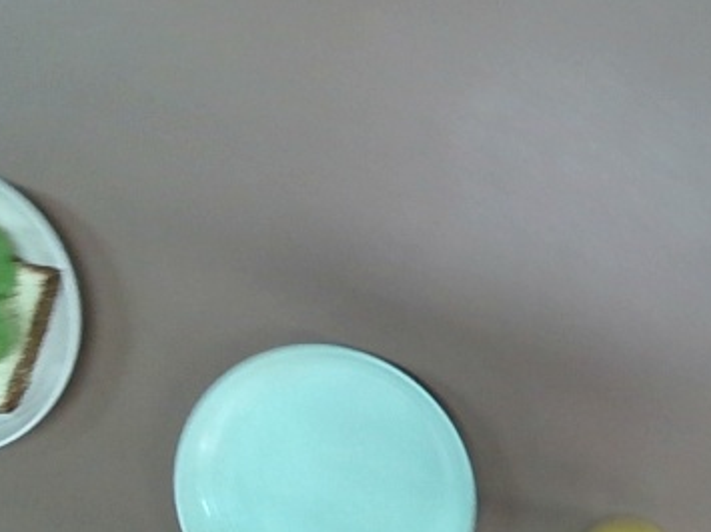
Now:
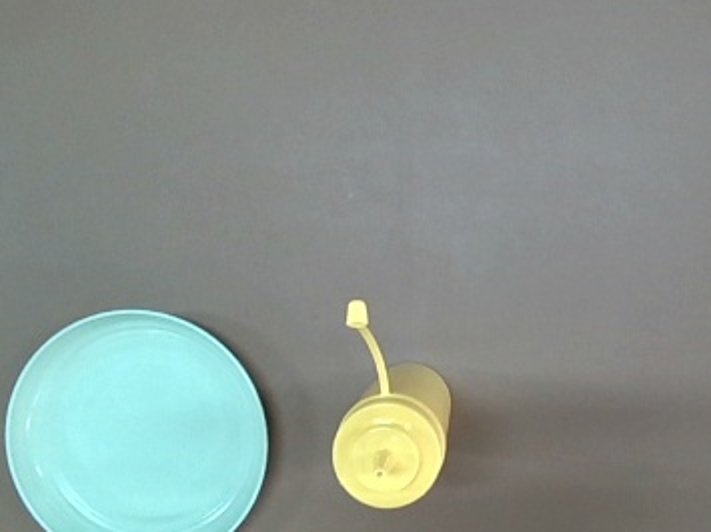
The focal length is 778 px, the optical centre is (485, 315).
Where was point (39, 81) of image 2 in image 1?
[360, 54]
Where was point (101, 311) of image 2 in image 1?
[329, 332]
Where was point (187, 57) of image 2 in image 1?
[537, 93]
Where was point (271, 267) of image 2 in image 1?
[536, 361]
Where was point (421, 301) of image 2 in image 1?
[686, 463]
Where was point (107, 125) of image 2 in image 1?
[416, 133]
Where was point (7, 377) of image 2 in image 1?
[201, 360]
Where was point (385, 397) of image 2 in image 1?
out of view
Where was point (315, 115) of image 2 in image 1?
[655, 215]
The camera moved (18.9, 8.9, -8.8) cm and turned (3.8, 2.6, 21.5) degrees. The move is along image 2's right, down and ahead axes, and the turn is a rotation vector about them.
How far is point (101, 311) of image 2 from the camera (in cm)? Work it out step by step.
Match in image 1: (329, 332)
Lens distortion: small
Corrected for the turn = (329, 332) rotated by (-3.8, -2.6, -21.5) degrees = (319, 447)
Parallax in x = 319 - 101 = 218 px
Pixels from centre = 319 - 485 = -166 px
Depth = (focal length × move right - pixels from centre × move ahead) / parallax = (778 × 18.9 - (-166) × (-8.8)) / 218 = (14704.2 - 1460.8) / 218 = 13243.4 / 218 = 60.7 cm
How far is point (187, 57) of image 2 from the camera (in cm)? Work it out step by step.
Match in image 1: (537, 93)
Lens distortion: small
Corrected for the turn = (537, 93) rotated by (-3.8, -2.6, -21.5) degrees = (428, 150)
Parallax in x = 428 - 187 = 241 px
Pixels from centre = 428 - 485 = -57 px
Depth = (focal length × move right - pixels from centre × move ahead) / parallax = (778 × 18.9 - (-57) × (-8.8)) / 241 = (14704.2 - 501.6) / 241 = 14202.6 / 241 = 58.9 cm
